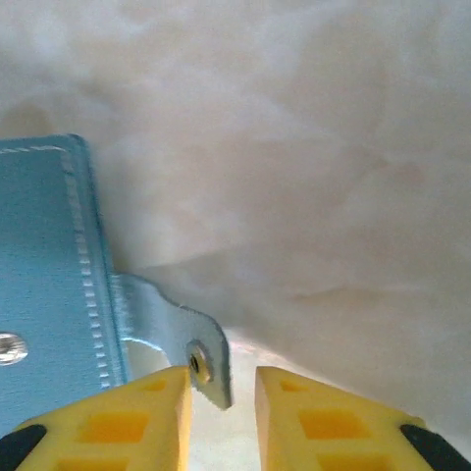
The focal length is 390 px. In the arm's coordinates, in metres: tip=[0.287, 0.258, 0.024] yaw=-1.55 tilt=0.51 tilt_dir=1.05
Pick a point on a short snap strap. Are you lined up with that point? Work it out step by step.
Short snap strap: pixel (193, 343)
Spot straight below the gripper: (224, 385)
Offset right in the picture ≈ -0.009 m
Offset up in the picture ≈ 0.009 m
Picture right, in the arm's axes = (cos(yaw), sin(yaw)) = (cos(-1.55), sin(-1.55)) = (0.021, -1.000)
Picture up, in the arm's axes = (-sin(yaw), cos(yaw)) = (1.000, 0.021)
Move = offset right · picture right + offset up · picture up = -0.009 · (0.021, -1.000) + 0.009 · (1.000, 0.021) = (0.009, 0.009) m
Goal = tip + move = (0.287, 0.258) + (0.009, 0.009) = (0.296, 0.267) m
Distance to move = √(0.009² + 0.009²) = 0.013 m
Lined up (within 0.02 m)? 0.013 < 0.02, so yes
